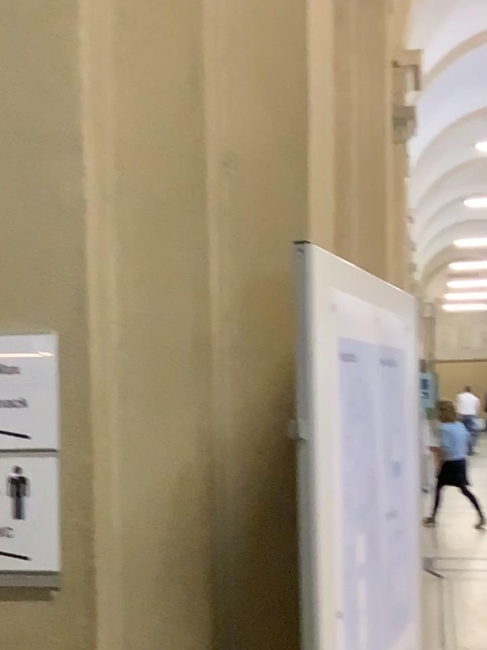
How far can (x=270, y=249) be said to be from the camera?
2.20 metres

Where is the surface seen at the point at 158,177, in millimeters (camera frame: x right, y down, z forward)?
(-160, -273, 2059)

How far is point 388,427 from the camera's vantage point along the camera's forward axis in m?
2.34

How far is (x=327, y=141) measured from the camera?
7.68ft

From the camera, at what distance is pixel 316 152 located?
2.26m

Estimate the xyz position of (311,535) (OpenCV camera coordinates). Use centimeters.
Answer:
(11, 33, 169)

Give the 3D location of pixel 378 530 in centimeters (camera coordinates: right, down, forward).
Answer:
(28, 42, 222)

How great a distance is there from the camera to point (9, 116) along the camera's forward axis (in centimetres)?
194

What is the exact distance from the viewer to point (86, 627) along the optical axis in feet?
6.12

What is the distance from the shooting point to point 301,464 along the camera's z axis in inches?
66.9

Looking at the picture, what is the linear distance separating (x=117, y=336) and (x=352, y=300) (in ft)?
1.54

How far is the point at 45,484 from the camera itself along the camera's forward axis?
74.5 inches

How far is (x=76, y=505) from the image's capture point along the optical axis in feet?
6.16
